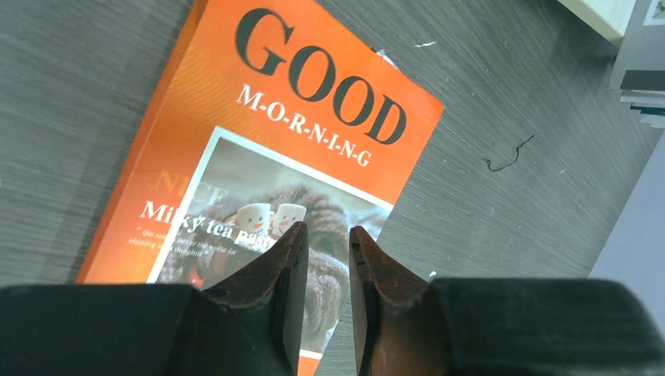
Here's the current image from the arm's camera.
In the direction the gripper is pointing, how far off is the orange book at column 289, row 123?
(A) 7.8 cm
(B) 4.0 cm
(C) 15.4 cm
(D) 30.4 cm
A
The orange book at column 289, row 123: left or right of the hand?
(A) right
(B) left
B
